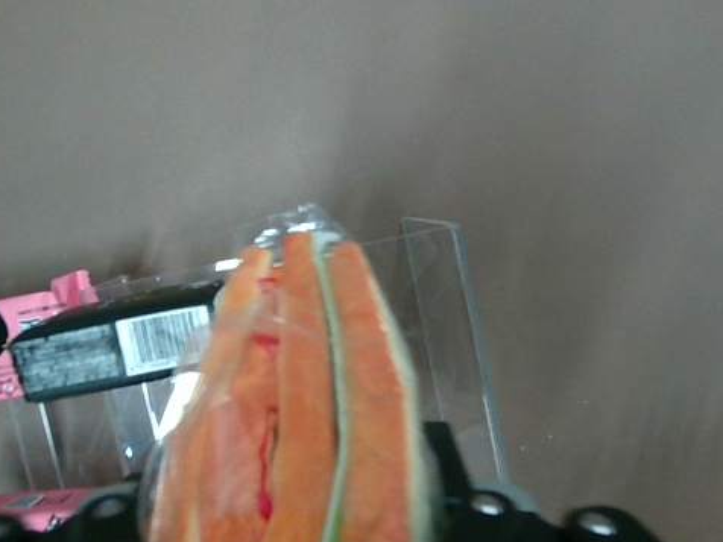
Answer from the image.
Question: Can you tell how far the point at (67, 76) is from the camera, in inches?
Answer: 12.9 in

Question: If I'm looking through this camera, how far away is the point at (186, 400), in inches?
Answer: 5.0 in

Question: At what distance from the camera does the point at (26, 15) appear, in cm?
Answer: 32.4 cm

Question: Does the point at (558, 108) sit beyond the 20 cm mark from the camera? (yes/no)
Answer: yes

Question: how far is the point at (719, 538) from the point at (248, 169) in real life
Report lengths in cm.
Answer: 36.1 cm

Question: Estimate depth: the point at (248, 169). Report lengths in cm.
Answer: 33.6 cm

